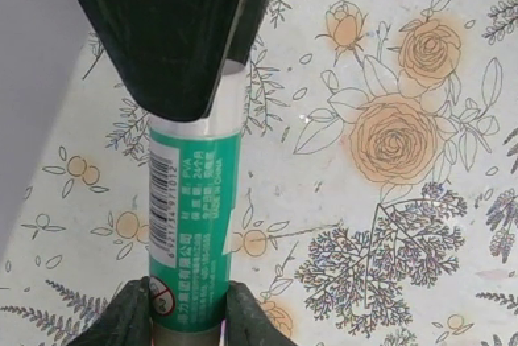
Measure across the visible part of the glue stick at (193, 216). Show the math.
Real size ≈ 1.7 cm
Endpoints: (150, 215), (230, 218)
Size in the image = √((230 − 150)² + (218 − 215)²) = 80 px
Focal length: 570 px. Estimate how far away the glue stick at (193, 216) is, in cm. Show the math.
Depth = focal length × real size / size in the image = 570 × 1.7 / 80 = 12.1 cm
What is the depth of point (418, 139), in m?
0.255
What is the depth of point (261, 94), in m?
0.258
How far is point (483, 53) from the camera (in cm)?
24.8
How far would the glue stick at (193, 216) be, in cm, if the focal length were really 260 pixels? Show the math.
Depth = focal length × real size / size in the image = 260 × 1.7 / 80 = 5.5 cm
